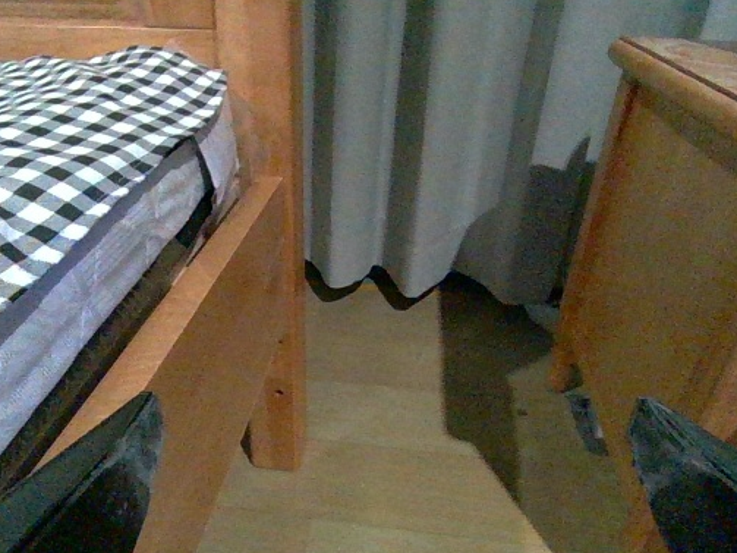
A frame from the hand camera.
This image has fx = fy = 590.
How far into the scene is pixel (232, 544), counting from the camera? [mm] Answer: Its depth is about 636 mm.
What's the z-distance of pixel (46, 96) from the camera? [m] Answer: Depth: 0.368 m.
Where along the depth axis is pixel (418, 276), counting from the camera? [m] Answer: It's roughly 1.060 m from the lens.
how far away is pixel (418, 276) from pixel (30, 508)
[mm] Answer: My estimate is 1000 mm.
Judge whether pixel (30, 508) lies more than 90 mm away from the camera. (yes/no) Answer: No
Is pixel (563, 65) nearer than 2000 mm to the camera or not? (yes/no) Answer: Yes
